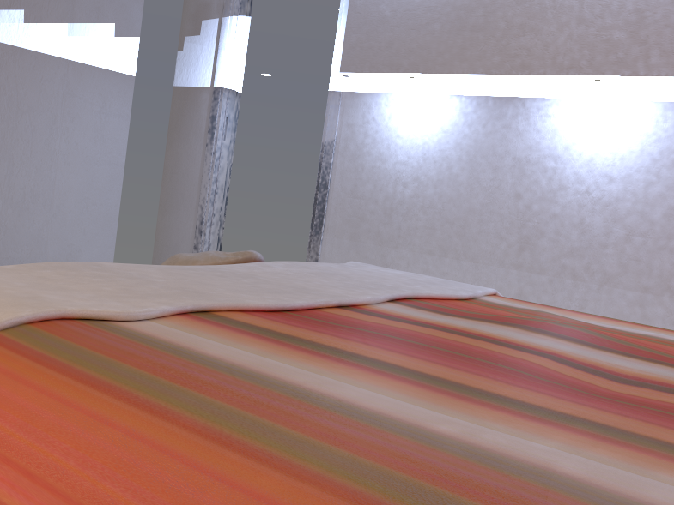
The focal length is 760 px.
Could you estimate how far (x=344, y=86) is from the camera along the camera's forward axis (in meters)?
4.30

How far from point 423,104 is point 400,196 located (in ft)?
1.64

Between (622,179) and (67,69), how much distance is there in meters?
3.13

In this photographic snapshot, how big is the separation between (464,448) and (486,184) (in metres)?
3.12

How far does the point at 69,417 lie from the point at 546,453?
51cm

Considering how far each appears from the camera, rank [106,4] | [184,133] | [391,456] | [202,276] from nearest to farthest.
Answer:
1. [391,456]
2. [202,276]
3. [106,4]
4. [184,133]

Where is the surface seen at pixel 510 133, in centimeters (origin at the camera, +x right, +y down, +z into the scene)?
(84, -58, 373)

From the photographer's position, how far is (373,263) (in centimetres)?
417

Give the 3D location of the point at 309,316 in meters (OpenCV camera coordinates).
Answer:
(-0.05, 0.12, 1.46)

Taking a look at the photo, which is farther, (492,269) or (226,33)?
(226,33)

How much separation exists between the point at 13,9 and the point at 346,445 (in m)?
4.10

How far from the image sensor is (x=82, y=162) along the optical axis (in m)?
4.63

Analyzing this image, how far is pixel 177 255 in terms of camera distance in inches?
87.9

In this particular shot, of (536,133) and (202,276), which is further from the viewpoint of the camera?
(536,133)

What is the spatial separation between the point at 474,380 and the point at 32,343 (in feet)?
2.00

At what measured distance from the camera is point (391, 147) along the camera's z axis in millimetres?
4114

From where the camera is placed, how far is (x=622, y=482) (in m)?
0.74

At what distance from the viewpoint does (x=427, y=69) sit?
3747mm

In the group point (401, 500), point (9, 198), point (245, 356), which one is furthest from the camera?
point (9, 198)

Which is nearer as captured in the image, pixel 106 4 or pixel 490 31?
pixel 490 31

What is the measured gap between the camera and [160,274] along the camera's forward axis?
63.9 inches

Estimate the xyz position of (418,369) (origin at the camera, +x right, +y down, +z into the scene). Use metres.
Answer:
(0.12, 0.17, 1.12)

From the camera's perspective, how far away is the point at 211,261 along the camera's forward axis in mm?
2171
